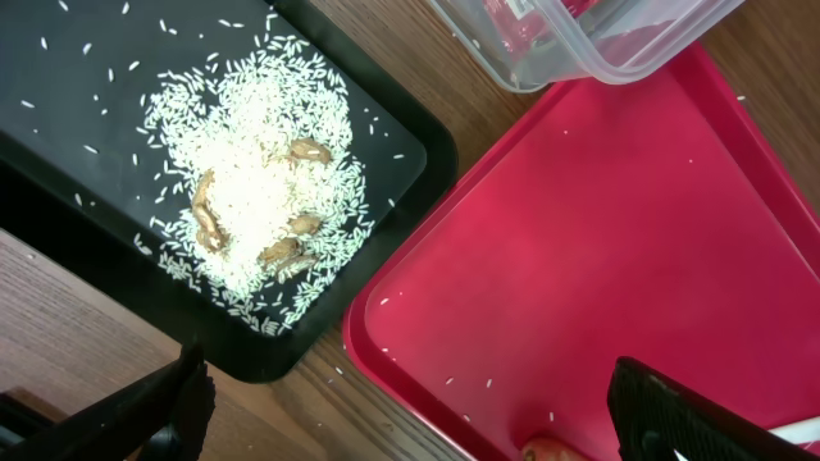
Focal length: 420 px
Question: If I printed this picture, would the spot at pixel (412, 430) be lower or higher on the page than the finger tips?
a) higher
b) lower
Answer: b

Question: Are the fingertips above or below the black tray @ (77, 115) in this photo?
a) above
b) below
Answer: b

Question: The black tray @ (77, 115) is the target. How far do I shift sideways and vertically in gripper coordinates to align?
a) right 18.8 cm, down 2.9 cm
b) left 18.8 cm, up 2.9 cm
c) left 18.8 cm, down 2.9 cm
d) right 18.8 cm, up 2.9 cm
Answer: b

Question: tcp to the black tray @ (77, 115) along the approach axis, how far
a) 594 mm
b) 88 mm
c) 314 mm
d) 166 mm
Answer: d

